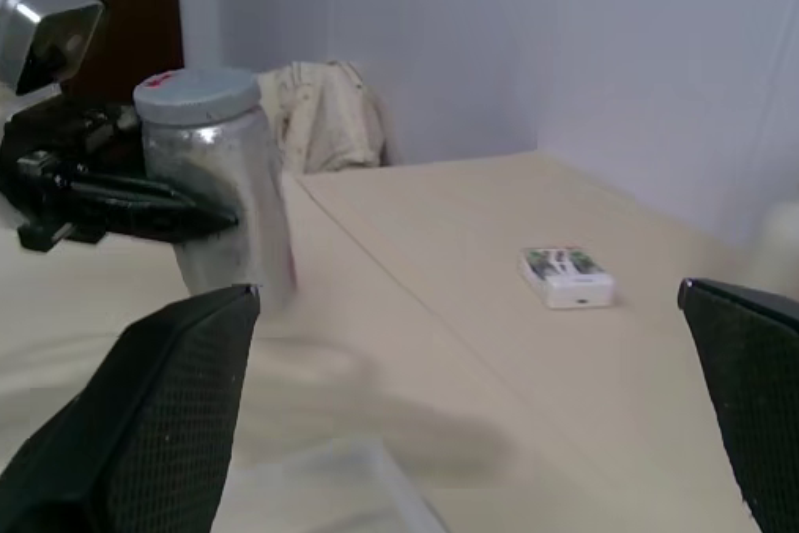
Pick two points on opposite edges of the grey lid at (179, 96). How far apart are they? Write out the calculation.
Real size ≈ 4.7 cm
Edges: (134, 96), (259, 96)
Size in pixels = 259 - 134 = 125 px
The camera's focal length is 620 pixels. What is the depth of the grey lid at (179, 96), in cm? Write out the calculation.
Depth = focal length · real size / size in pixels = 620 · 4.7 / 125 = 23.3 cm
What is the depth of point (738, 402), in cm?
8.5
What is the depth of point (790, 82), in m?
0.638
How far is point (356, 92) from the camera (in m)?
1.348
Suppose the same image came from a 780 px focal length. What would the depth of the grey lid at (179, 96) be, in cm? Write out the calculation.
Depth = focal length · real size / size in pixels = 780 · 4.7 / 125 = 29.3 cm
